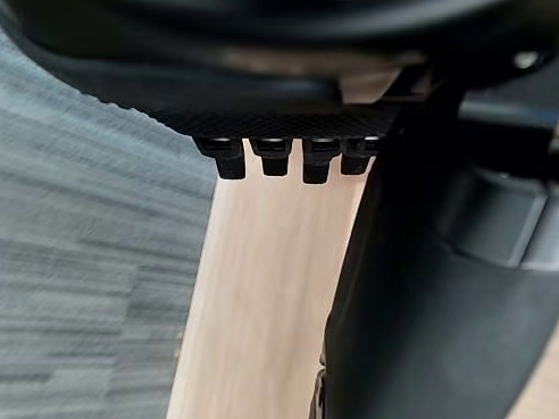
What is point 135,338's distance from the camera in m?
0.620

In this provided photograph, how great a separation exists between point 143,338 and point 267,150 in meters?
0.618

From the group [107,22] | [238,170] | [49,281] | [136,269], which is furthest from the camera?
[136,269]

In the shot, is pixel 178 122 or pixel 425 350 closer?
pixel 425 350

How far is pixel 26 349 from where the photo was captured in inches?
20.50

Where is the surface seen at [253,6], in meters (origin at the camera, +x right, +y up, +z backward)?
(-0.004, 0.029, -0.052)

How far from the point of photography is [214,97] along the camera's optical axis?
0.063 m

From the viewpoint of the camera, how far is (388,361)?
0.195 feet

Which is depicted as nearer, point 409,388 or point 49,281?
point 409,388

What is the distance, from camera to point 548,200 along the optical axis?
45mm

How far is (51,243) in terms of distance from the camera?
547 mm

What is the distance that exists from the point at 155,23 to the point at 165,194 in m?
0.646

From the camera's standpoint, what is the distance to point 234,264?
2.232 ft

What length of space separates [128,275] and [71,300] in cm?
9.4

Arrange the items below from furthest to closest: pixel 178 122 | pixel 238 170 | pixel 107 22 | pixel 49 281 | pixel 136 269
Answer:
1. pixel 136 269
2. pixel 49 281
3. pixel 238 170
4. pixel 178 122
5. pixel 107 22

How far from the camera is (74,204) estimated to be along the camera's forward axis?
570 millimetres

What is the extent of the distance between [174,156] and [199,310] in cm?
30.6

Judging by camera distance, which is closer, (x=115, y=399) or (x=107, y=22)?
(x=107, y=22)

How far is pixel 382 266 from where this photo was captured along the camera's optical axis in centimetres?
6.0

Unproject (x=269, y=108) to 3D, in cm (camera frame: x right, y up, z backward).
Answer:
(-0.2, 1.9, -6.7)

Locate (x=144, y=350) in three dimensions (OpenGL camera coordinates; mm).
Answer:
(-252, -264, -630)

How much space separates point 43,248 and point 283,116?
1.958 feet

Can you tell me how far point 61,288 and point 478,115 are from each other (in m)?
0.645
